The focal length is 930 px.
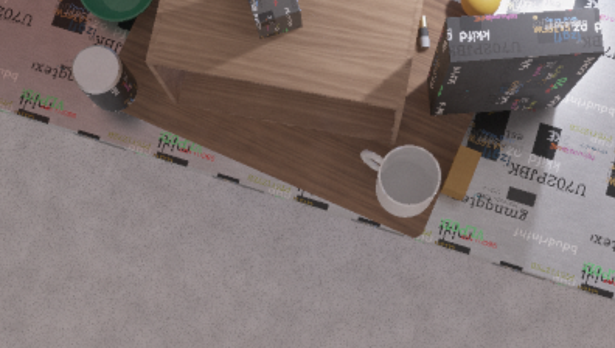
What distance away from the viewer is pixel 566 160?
4.684 ft

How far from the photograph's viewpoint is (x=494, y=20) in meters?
1.191

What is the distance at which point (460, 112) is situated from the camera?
1.441 meters

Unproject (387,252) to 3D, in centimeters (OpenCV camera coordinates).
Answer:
(18.9, 18.5, 217.9)

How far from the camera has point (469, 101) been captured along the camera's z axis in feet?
4.525

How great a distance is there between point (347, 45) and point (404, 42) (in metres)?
0.078

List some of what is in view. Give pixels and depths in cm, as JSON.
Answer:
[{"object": "mug", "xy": [404, 179], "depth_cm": 142.7}, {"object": "box", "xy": [511, 59], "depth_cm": 118.6}]

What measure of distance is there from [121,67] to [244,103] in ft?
0.646

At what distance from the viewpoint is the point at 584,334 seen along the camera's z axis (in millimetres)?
2125

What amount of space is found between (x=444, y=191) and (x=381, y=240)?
0.791 metres

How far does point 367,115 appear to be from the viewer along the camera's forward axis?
1.445 metres

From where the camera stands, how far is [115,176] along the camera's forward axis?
223.9 centimetres

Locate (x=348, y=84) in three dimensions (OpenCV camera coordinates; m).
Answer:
(0.055, -0.119, 1.242)

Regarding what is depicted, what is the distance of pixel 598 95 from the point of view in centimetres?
144.5
